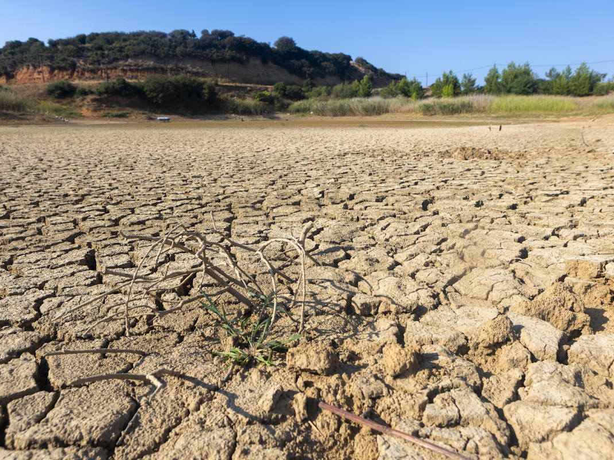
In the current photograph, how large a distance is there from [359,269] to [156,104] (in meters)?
30.5

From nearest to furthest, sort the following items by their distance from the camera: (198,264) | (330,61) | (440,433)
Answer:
(440,433) < (198,264) < (330,61)

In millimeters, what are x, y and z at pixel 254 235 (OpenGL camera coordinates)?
(-399, -42, -3063)

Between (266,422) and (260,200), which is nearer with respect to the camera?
(266,422)

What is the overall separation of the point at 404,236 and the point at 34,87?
36883mm

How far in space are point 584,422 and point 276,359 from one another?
1.02 meters

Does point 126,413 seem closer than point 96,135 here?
Yes

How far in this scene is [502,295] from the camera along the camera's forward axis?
2060 mm

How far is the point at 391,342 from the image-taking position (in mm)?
1697

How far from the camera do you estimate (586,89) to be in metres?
30.9

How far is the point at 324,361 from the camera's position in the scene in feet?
4.85

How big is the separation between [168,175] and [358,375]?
447cm

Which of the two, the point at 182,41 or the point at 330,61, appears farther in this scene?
the point at 330,61

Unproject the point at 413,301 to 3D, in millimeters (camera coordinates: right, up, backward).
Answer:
(533, -356, -2037)

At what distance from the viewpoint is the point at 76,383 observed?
4.71 feet

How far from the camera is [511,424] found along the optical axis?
129 centimetres

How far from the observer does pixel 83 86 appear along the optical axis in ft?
103

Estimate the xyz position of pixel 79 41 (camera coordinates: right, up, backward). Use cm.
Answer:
(-2703, 2240, -4748)

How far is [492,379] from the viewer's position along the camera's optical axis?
4.89 ft

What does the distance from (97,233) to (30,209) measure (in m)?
1.13

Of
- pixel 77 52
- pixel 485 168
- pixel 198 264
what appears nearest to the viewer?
pixel 198 264

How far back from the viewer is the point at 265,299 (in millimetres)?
1905

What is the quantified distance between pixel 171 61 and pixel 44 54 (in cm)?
1249
